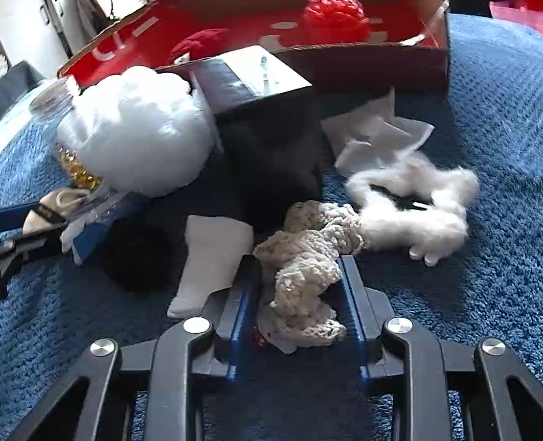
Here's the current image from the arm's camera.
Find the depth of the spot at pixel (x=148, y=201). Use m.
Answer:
roughly 0.173 m
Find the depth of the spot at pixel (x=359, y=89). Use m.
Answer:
roughly 0.198 m
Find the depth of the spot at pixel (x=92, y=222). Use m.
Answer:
roughly 0.162 m
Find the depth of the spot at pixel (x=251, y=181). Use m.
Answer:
roughly 0.129 m
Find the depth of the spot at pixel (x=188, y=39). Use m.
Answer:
roughly 0.269 m
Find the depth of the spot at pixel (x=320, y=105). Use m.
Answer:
roughly 0.203 m
